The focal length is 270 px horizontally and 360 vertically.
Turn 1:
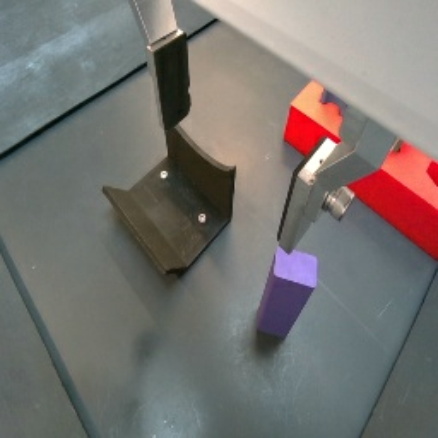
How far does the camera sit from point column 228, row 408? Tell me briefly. Approximately 254mm.
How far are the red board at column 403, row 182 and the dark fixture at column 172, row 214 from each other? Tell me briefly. Around 278mm.
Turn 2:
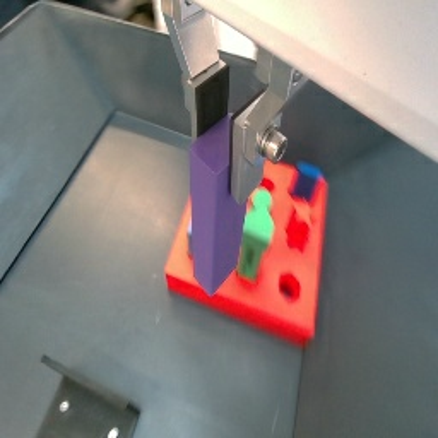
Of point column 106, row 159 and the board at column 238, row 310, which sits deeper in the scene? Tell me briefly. Point column 106, row 159 is farther.
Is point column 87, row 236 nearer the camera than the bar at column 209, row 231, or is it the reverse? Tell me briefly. Should be the bar at column 209, row 231.
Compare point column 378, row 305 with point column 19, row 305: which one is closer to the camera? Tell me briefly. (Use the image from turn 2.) Should be point column 378, row 305.
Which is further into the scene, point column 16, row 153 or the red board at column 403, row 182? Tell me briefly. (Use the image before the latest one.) Point column 16, row 153 lies farther out.
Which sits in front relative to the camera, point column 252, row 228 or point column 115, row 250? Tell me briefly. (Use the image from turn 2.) The closer one is point column 252, row 228.
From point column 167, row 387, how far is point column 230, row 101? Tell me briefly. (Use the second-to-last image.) 338mm or so.
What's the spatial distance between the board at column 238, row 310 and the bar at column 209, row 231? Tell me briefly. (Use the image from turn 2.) Somewhere around 273mm.
